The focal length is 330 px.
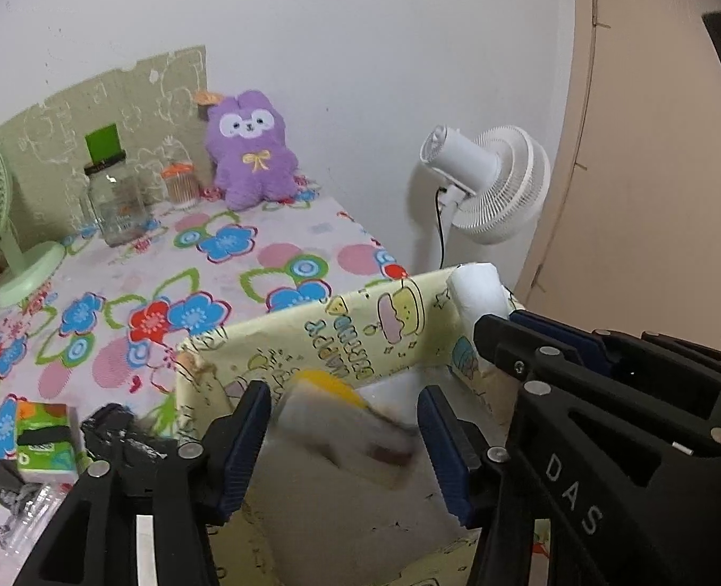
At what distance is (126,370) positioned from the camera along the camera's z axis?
24.4 centimetres

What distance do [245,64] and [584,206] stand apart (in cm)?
104.1

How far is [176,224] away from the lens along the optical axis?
449mm

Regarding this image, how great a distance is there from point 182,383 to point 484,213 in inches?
25.30

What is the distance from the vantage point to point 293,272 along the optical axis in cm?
35.9

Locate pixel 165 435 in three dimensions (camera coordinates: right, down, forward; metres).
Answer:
(-0.149, 0.110, 0.202)

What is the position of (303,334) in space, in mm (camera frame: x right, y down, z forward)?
(-31, 23, 178)

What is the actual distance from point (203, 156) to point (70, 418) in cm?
49.9

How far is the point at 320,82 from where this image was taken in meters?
0.54

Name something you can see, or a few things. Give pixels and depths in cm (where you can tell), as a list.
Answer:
- green tissue pack [46,444]
- purple plush bunny [252,151]: 45.2 cm
- small jar [181,186]: 46.6 cm
- white standing fan [492,184]: 62.3 cm
- yellow cartoon-print storage box [380,330]: 20.2 cm
- glass jar [117,200]

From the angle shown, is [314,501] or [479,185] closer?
[314,501]

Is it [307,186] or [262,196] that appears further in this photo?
[307,186]

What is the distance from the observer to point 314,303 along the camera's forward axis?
17.6 centimetres

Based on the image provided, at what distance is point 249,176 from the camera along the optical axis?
45.5 cm

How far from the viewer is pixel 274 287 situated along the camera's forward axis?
339mm

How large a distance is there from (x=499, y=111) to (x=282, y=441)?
3.064 feet

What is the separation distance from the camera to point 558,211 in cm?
98.9

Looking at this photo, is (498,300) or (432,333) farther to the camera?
(432,333)
